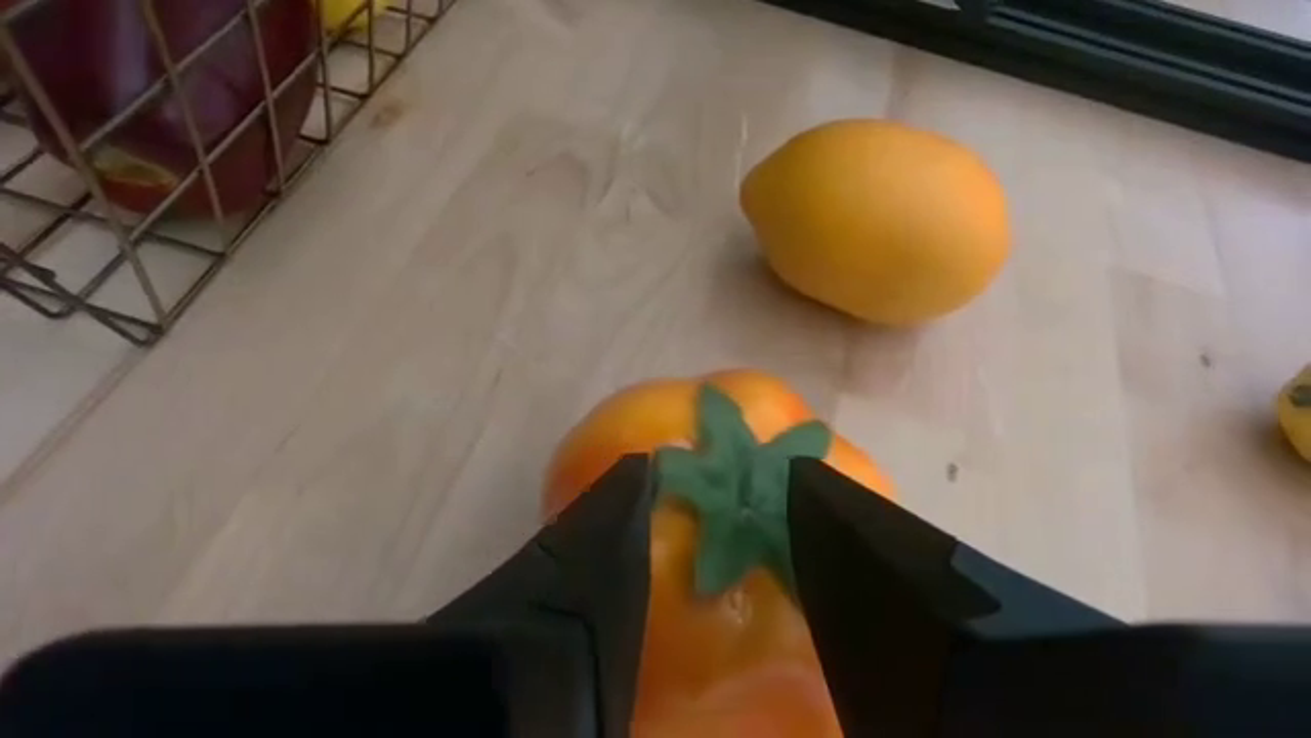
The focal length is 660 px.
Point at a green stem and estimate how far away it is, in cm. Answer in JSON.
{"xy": [732, 493], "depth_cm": 11.0}
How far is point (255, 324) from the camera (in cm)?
19.0
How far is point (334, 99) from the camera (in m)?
0.247
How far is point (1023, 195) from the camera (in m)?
0.270
